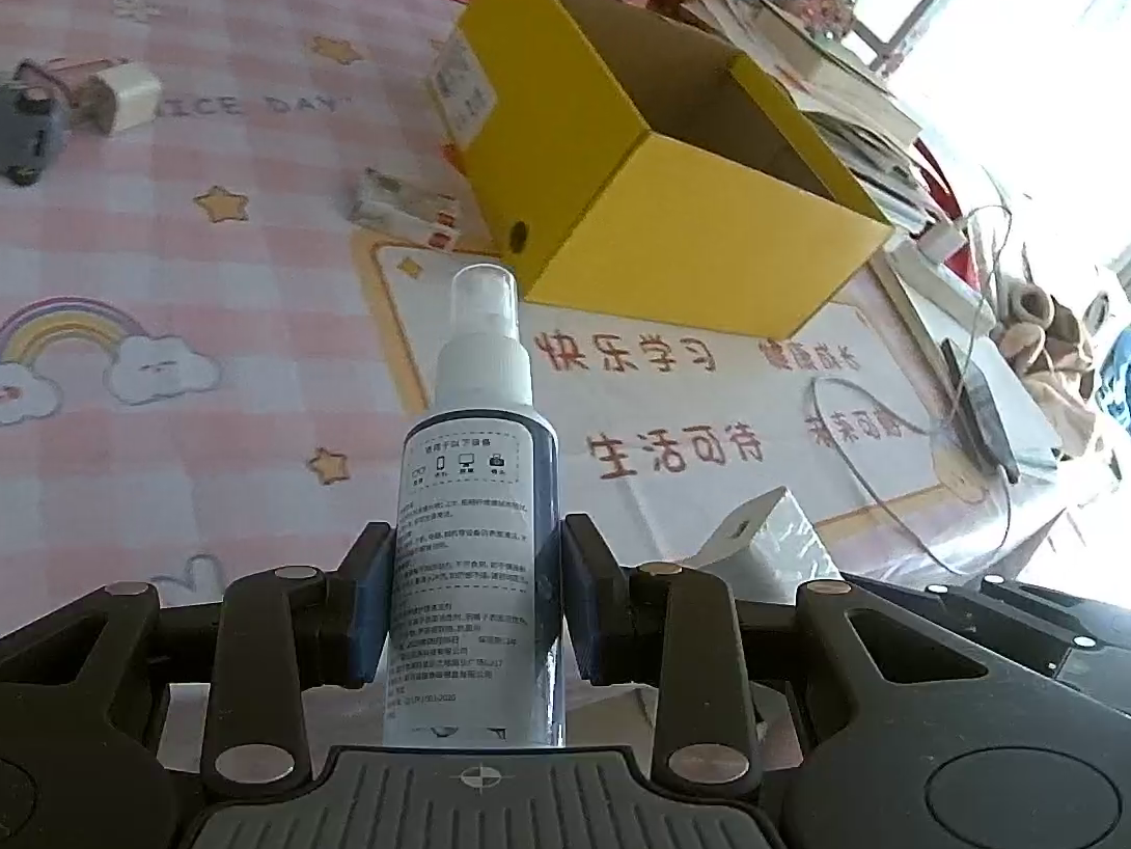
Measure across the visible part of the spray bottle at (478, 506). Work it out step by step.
Actual size ≈ 3.1 cm
Edges: (396, 507), (561, 506)
Apparent size = √((561 − 396)² + (507 − 506)²) = 165 px
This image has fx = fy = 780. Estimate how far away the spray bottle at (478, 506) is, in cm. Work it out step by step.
Distance from the camera = focal length × actual size / apparent size = 780 × 3.1 / 165 = 14.7 cm
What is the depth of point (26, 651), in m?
0.07
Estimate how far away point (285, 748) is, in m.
0.06
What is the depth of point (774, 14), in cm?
82.3
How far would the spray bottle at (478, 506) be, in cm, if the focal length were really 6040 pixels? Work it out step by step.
Distance from the camera = focal length × actual size / apparent size = 6040 × 3.1 / 165 = 113.5 cm
